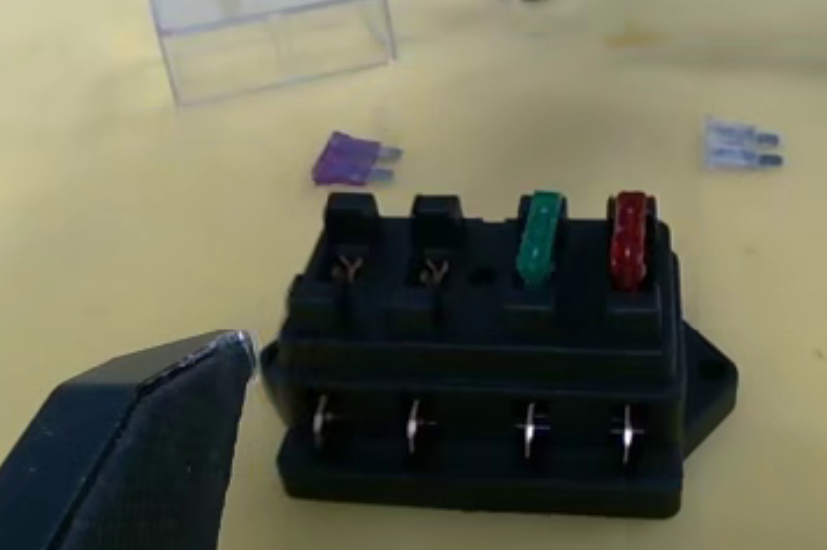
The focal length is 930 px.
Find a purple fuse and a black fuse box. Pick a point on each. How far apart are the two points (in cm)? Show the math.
Purple fuse: at (349, 158), depth ≈ 24.8 cm
Black fuse box: at (447, 374), depth ≈ 15.5 cm
Offset across the image ≈ 5.8 cm
Depth offset = 24.8 − 15.5 = 9.3 cm
Straight-line distance = √(offset across the image² + depth offset²) = √(5.8² + 9.3²) = 11.0 cm
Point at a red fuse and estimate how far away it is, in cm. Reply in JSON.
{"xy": [628, 233], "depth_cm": 16.0}
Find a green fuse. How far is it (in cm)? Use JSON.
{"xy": [535, 251], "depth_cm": 16.0}
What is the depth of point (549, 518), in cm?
15.9
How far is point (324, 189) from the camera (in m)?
0.24
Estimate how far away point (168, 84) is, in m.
0.29
